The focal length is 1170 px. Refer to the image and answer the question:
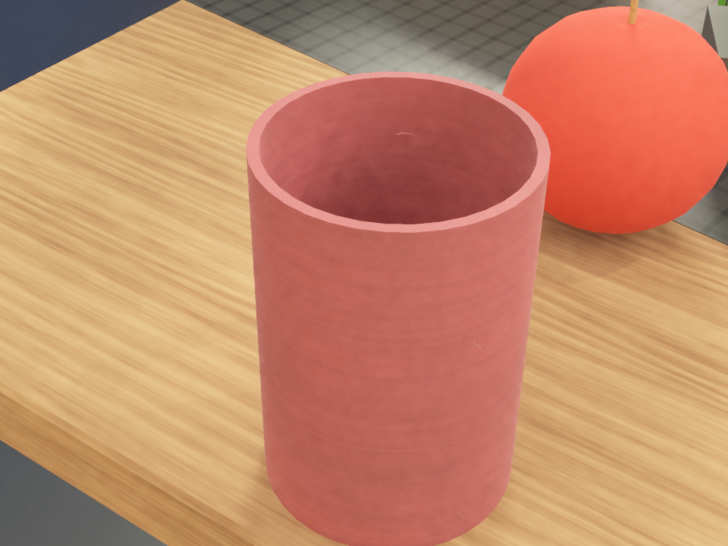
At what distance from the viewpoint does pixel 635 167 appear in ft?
1.278

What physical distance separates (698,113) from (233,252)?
0.556 ft

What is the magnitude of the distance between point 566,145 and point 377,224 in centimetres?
15.6

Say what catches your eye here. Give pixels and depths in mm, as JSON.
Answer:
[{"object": "mug", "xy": [393, 304], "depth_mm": 266}]

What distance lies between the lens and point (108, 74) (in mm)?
532

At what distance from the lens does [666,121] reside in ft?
1.266

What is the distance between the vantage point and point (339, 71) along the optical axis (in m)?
0.536

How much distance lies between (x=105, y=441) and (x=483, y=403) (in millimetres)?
122

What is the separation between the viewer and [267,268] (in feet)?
0.926

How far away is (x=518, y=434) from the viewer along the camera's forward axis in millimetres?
355

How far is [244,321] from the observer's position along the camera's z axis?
0.396 m

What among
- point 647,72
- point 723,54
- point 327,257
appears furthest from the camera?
point 723,54

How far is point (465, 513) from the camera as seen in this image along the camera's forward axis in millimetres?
319

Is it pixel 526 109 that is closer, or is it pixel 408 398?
pixel 408 398

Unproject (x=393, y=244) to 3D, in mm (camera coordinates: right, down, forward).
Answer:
(6, -6, 256)

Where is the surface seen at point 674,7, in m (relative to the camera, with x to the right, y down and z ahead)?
(0.157, -0.135, 0.592)

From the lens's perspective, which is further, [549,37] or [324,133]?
[549,37]

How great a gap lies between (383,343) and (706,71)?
0.608 ft
